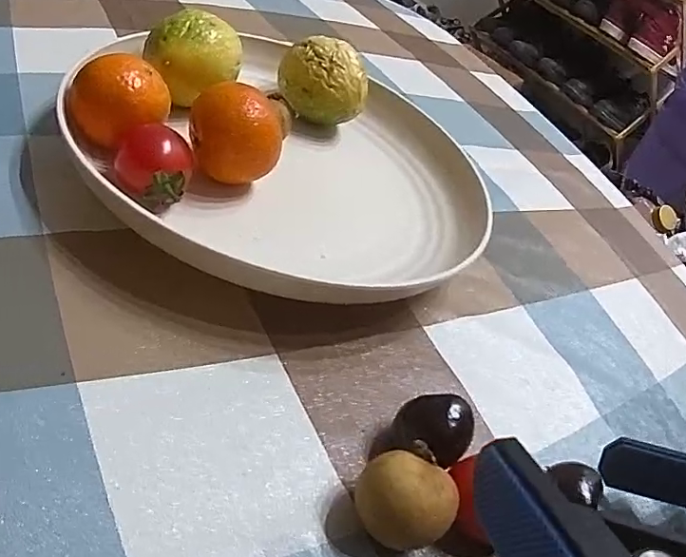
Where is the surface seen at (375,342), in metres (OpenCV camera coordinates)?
(0.014, 0.027, 0.251)

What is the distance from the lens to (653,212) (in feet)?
3.120

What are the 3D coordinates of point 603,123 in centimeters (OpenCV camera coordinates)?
(87.4, -49.1, 174.1)

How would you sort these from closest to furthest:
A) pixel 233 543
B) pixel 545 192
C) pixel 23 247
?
pixel 233 543
pixel 23 247
pixel 545 192

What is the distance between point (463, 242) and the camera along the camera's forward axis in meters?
0.298

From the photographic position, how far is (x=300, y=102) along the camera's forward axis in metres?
0.336

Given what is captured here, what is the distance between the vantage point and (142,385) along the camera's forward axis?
0.624ft

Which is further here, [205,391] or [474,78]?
[474,78]

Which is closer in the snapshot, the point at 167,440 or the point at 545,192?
the point at 167,440

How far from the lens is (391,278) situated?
0.273m

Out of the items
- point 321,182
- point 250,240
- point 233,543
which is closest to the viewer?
point 233,543

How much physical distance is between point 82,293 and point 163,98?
0.105 metres

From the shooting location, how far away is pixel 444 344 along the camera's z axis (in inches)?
10.58

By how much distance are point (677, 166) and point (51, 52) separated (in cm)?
162.1

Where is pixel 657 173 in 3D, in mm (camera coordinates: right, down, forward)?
(941, -295, 1531)

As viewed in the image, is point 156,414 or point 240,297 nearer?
point 156,414

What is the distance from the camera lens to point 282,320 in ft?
0.782

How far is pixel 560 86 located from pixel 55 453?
6.566ft

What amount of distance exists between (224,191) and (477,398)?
0.154 meters

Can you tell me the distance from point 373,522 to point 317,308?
0.104 metres

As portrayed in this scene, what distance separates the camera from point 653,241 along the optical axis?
47.0 centimetres

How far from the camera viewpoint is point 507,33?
2.002 m

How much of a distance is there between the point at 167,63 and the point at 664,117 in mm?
1668
